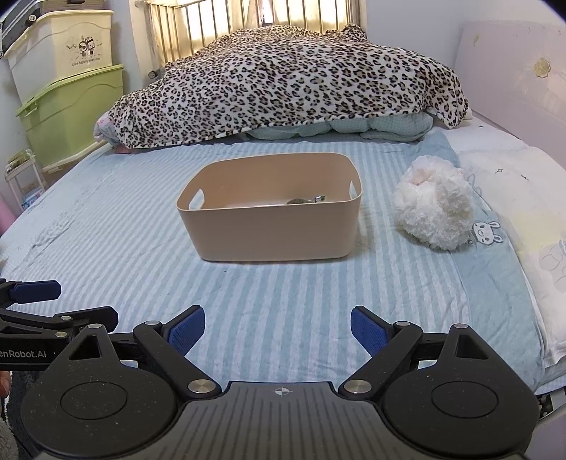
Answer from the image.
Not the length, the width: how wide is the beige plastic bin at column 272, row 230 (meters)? about 0.27 meters
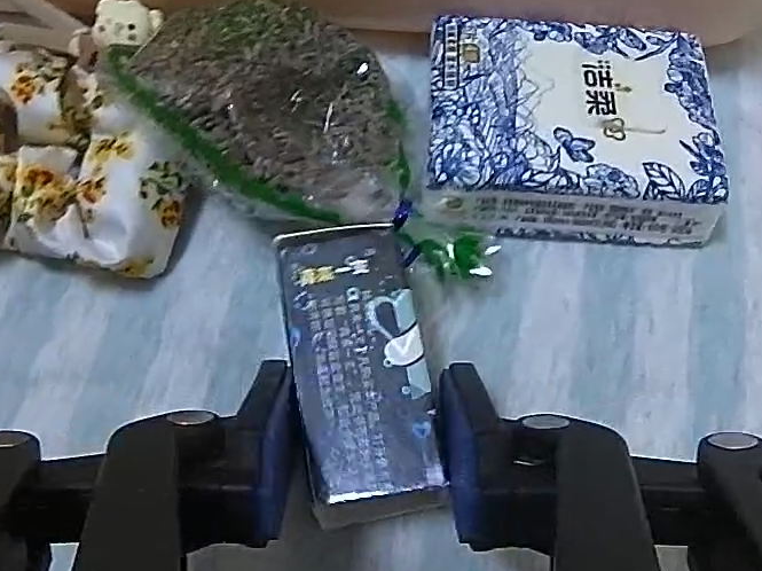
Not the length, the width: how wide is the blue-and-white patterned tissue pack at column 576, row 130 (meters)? about 0.06 meters
